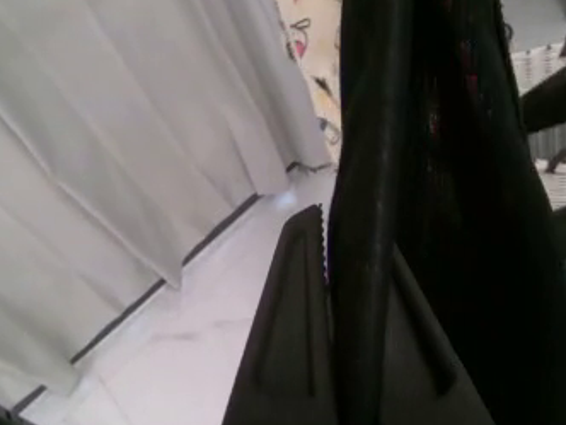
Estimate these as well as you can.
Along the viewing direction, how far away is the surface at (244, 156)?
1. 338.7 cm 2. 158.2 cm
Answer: 2
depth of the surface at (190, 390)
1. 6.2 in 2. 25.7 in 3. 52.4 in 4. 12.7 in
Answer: 3
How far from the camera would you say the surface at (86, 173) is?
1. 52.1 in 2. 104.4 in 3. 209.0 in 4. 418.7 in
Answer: 1
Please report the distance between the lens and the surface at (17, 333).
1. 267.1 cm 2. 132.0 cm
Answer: 2
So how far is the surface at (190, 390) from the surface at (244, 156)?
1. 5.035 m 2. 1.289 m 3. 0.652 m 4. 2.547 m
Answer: 3
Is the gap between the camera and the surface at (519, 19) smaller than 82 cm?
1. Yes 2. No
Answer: 2
